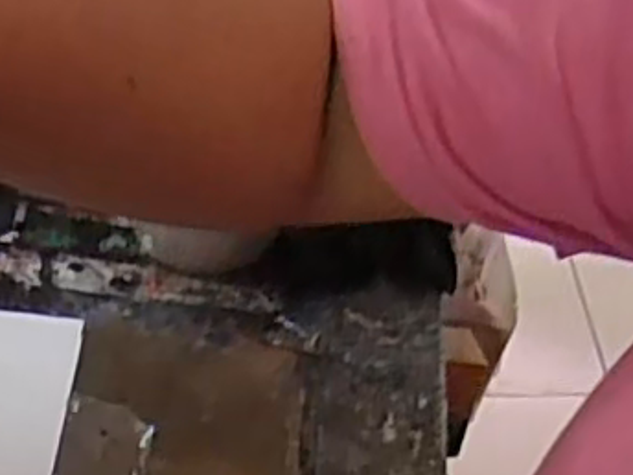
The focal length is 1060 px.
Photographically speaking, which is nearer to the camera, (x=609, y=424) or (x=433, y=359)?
(x=609, y=424)

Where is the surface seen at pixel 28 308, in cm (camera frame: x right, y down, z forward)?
(-16.7, 4.1, 60.5)

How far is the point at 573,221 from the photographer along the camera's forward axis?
12.52 inches

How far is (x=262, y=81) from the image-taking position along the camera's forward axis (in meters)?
0.301

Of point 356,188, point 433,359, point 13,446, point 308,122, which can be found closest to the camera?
point 308,122

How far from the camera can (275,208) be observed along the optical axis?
0.339 metres

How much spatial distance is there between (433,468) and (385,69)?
32.3cm

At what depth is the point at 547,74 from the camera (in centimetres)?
29.3

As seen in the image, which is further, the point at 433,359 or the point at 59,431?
the point at 433,359

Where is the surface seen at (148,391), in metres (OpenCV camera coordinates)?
(-0.094, 0.086, 0.587)

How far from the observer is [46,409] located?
22.34 inches

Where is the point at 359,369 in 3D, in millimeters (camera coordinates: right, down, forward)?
(24, 75, 614)

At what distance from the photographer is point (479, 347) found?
73.6 centimetres

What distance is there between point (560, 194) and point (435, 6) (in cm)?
6.4

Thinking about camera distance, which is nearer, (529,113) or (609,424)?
(529,113)

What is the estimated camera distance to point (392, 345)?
2.050ft

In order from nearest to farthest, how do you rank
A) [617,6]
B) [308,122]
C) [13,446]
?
[617,6] → [308,122] → [13,446]

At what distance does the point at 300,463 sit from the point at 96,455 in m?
0.109

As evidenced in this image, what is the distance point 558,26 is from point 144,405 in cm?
36.4

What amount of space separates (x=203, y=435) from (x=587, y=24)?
357mm

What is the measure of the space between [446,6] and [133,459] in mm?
341

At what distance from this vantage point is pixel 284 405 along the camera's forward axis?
59.3 cm

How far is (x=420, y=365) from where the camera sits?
0.618 meters
